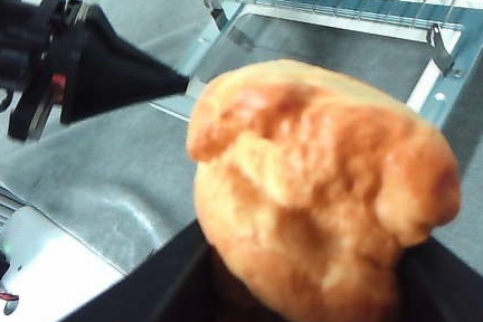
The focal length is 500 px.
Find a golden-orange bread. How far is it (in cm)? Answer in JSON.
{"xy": [324, 177], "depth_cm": 8.1}
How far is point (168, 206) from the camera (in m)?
0.464
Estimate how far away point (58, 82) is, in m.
0.351
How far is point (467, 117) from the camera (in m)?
0.377
